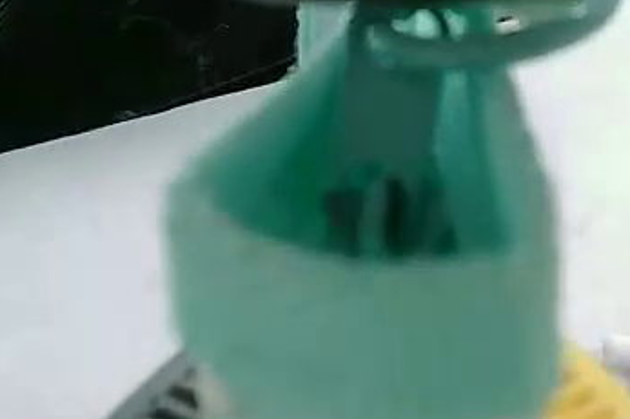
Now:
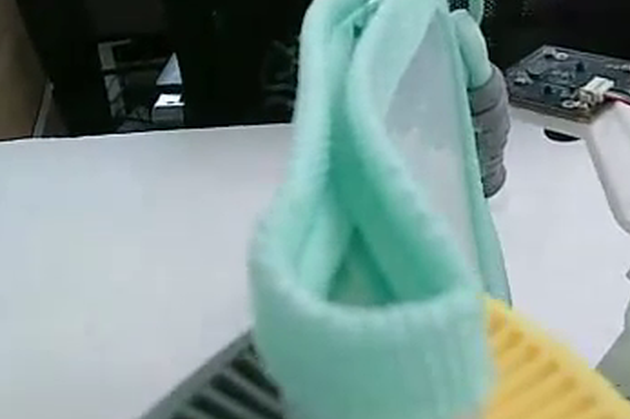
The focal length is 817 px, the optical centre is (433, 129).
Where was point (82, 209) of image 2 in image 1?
out of view
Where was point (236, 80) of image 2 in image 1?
[28, 82]
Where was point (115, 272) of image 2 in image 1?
out of view
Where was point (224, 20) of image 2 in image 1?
out of view
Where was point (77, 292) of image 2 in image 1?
out of view
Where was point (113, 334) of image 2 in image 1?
out of view
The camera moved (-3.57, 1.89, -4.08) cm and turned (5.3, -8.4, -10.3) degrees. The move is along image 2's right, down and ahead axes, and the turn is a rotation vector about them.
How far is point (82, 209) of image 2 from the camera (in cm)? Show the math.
Match in image 1: out of view, so can't triangulate
Depth ≈ 41.6 cm
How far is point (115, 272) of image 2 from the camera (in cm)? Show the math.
Match in image 1: out of view, so can't triangulate
Depth ≈ 37.6 cm
